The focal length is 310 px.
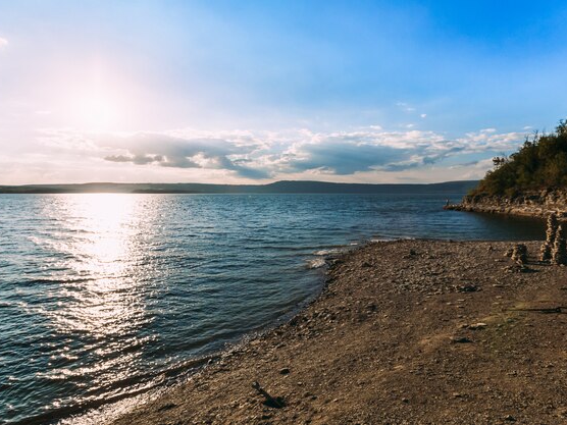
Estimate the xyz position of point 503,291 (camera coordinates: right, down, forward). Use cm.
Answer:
(1154, 421, 1666)

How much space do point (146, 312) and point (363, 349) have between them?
11.7 meters

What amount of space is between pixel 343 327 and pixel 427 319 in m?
3.66

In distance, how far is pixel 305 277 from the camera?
75.6 ft

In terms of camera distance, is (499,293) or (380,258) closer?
(499,293)

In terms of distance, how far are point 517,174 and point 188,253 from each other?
8565 centimetres

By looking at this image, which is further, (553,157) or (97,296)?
(553,157)

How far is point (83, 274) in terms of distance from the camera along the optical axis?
24302 mm

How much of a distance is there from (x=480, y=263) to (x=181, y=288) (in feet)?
71.1

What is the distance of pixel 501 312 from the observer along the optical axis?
13514mm

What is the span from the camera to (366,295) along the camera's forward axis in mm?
17876

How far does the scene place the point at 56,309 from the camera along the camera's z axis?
1685 cm

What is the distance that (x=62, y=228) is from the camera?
181 ft

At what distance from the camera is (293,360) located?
11.0 meters

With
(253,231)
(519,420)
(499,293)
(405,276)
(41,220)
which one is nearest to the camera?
(519,420)

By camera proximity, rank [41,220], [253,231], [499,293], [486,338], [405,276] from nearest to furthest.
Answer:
1. [486,338]
2. [499,293]
3. [405,276]
4. [253,231]
5. [41,220]

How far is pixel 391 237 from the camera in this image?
41790 millimetres

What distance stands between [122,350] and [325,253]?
22033mm

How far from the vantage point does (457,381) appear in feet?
27.2

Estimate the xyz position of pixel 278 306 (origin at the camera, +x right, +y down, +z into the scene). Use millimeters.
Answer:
(-292, 5428, 17746)

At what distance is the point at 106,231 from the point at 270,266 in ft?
130

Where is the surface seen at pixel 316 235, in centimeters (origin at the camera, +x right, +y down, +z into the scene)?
(465, 339, 4408)
